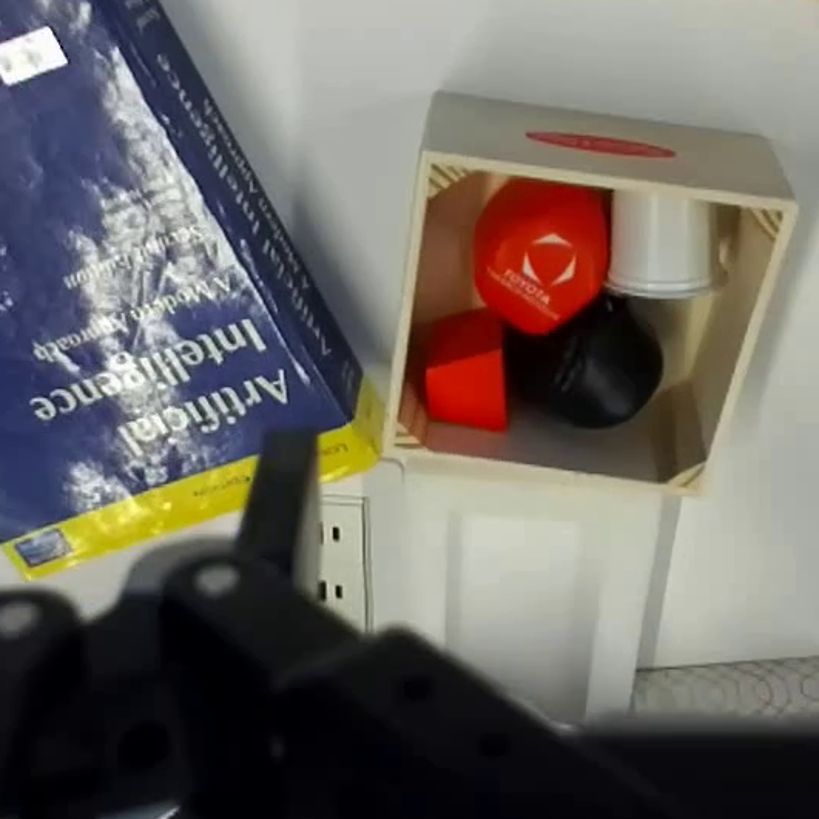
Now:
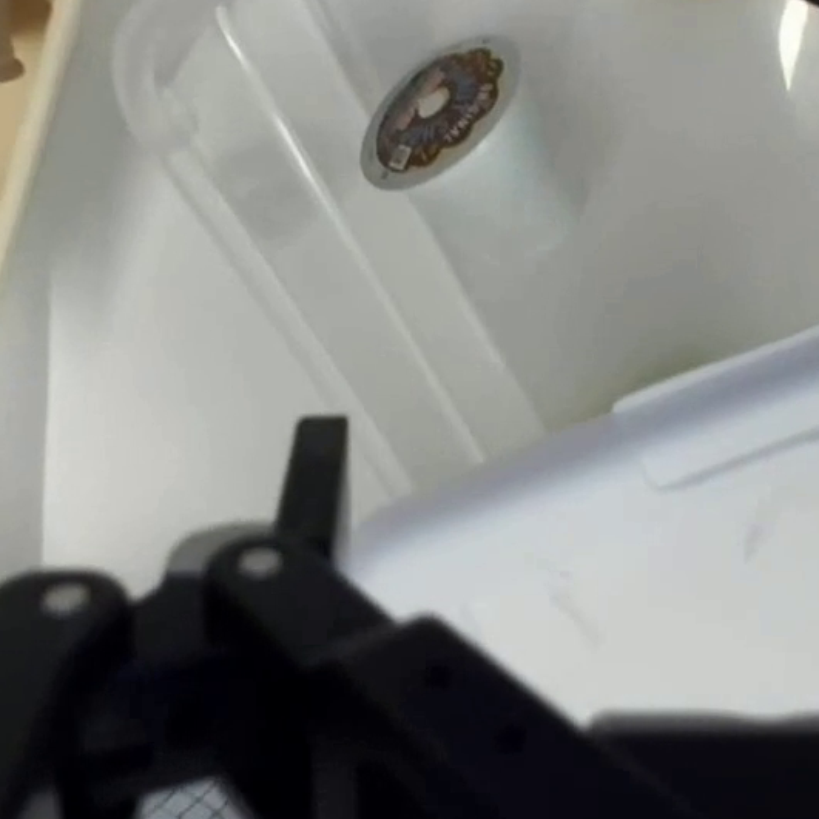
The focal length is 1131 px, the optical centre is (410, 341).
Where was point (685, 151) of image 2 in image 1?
out of view
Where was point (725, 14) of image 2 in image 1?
out of view
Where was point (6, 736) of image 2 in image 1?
on the gripper
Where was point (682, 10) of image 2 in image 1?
out of view
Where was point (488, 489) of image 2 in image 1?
out of view
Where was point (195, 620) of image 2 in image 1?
on the gripper
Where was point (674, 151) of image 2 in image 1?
out of view
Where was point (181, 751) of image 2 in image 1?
on the gripper
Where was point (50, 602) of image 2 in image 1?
on the gripper
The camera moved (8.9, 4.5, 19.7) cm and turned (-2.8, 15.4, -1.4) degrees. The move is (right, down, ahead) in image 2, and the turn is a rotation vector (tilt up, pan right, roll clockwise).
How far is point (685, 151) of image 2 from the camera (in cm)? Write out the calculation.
Same point in image 1: out of view, so can't triangulate
Estimated depth: about 33.7 cm
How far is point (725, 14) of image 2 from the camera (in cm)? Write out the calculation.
Same point in image 1: out of view, so can't triangulate
Estimated depth: about 31.5 cm
